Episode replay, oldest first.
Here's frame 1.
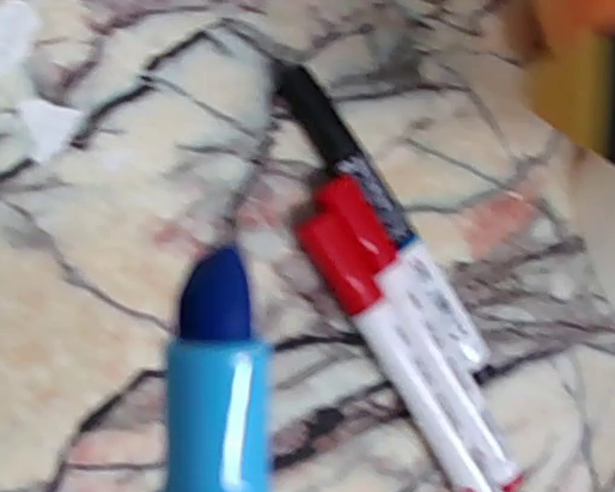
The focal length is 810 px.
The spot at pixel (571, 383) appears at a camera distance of 37.6 cm.
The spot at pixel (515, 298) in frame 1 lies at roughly 36.4 cm from the camera.
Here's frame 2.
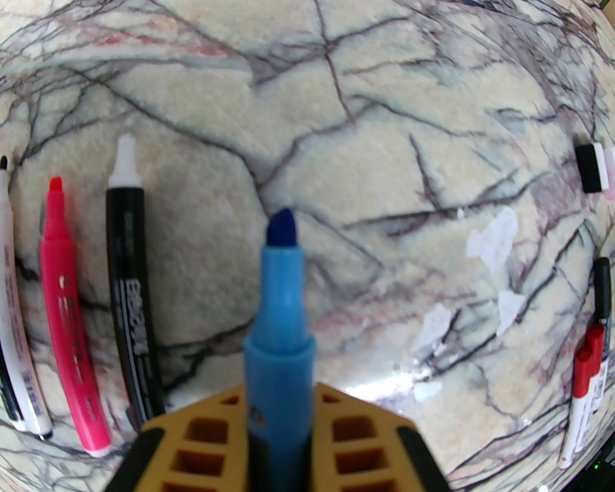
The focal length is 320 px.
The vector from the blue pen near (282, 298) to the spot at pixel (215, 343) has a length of 6.9 cm.
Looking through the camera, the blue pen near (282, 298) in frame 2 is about 5.5 cm away.
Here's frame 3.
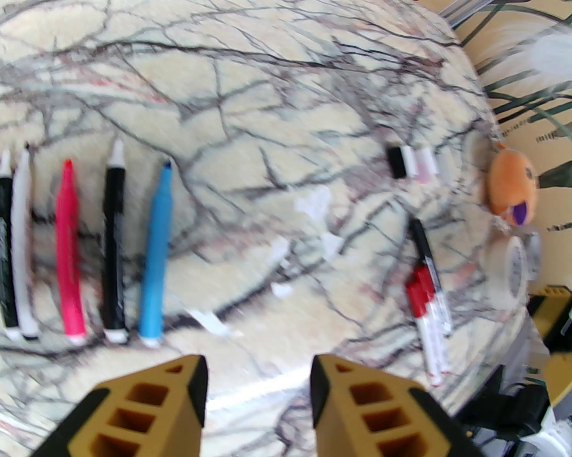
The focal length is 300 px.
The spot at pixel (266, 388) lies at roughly 20.0 cm from the camera.
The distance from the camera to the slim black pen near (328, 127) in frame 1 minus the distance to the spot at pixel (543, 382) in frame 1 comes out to -5.8 cm.
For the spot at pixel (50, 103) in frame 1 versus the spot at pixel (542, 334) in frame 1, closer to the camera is the spot at pixel (50, 103) in frame 1.
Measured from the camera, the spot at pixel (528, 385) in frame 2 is 12.1 cm away.
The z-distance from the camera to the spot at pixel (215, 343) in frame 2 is 11.2 cm.
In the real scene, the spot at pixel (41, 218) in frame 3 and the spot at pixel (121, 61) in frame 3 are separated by 13.8 cm, point to point.
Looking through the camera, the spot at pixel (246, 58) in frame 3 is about 23.6 cm away.
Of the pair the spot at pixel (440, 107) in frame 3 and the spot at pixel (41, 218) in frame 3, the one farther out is the spot at pixel (440, 107) in frame 3.
